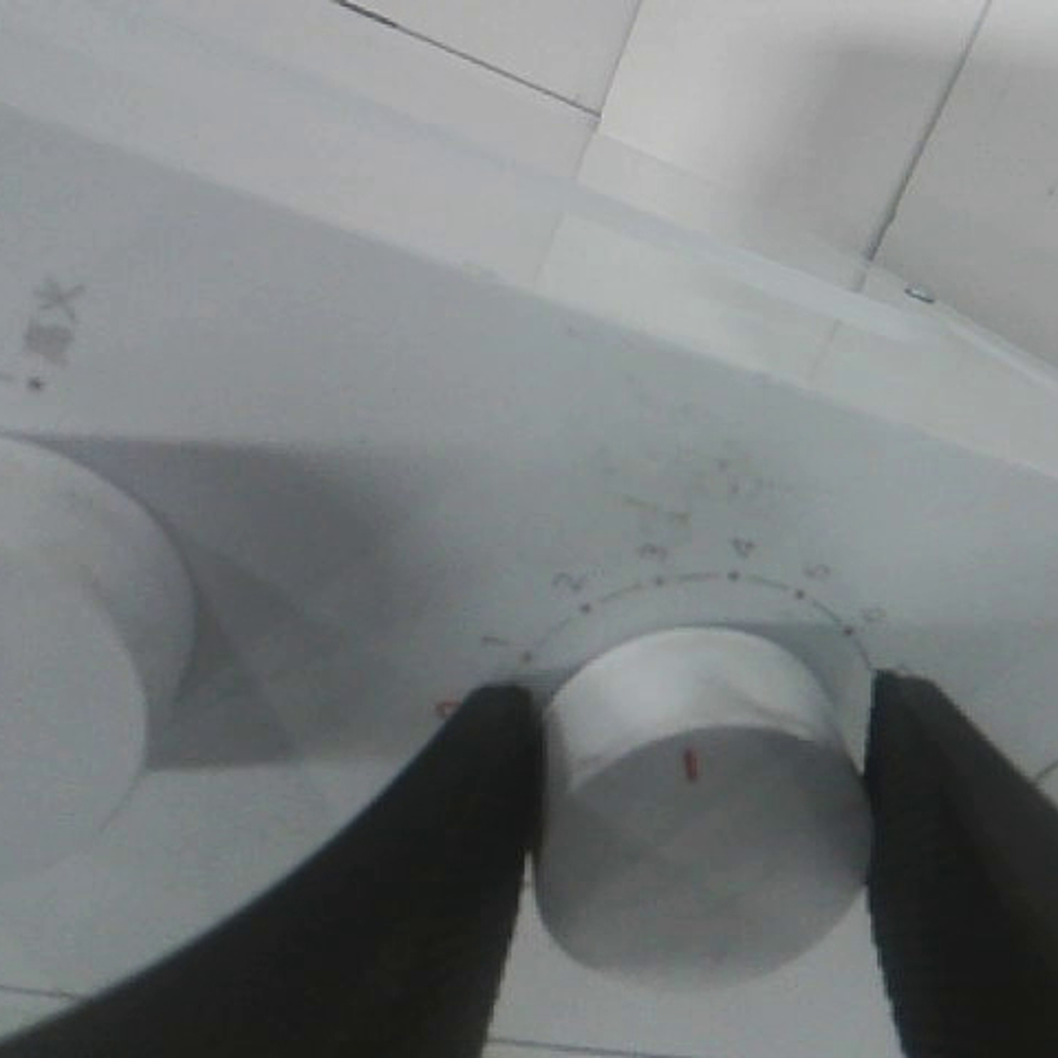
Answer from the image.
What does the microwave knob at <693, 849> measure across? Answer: 33 mm
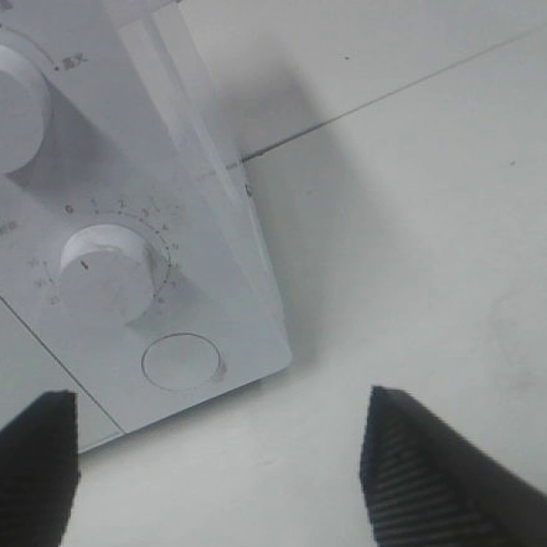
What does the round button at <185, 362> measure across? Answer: 37 mm
